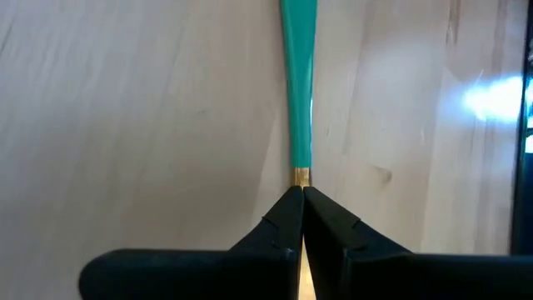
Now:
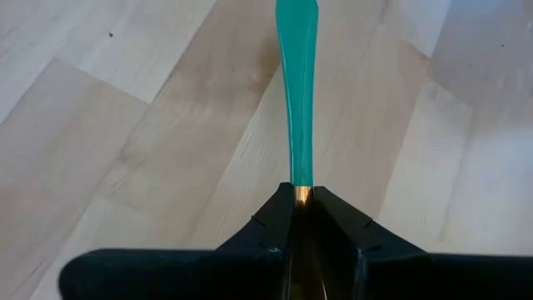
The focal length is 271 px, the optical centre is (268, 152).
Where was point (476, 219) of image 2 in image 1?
[376, 122]
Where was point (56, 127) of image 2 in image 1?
out of view
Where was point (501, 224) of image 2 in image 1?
[397, 124]
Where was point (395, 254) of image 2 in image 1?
on the gripper
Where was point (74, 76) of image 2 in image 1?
out of view
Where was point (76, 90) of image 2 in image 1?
out of view
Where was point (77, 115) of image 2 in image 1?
out of view
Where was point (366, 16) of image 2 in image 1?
out of view
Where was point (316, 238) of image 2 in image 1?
on the gripper
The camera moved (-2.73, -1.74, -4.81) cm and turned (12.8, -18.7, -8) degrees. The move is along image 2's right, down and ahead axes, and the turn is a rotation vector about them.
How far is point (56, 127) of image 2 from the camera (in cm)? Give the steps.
Same point in image 1: out of view, so can't triangulate
Depth by eye ≈ 12.0 cm
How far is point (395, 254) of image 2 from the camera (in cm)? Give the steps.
Same point in image 1: it moves with the camera, so can't triangulate
Depth by eye ≈ 5.6 cm
